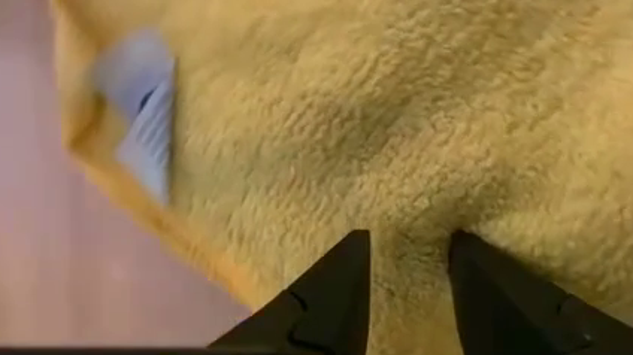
Input: Tell me the distance from the viewpoint to the surface at [300, 45].
Output: The estimated depth of the surface at [300, 45] from the camera is 4.3 in.
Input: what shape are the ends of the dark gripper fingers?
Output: tapered and angular
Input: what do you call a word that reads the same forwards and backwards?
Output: a palindrome
Input: So how far away from us is the surface at [580, 261] in this picture?
Output: The surface at [580, 261] has a depth from the camera of 3.5 in.
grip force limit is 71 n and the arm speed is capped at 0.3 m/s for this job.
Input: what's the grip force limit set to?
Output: the grip force limit is 71 n.
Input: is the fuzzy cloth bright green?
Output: no, it's yellow
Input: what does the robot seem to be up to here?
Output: it seems to be handling or folding a fuzzy cloth laid on a flat surface.
Input: what is distance of the small white tag near [139, 123] to the camera
Output: The small white tag near [139, 123] appears at a camera distance of 5.2 in.
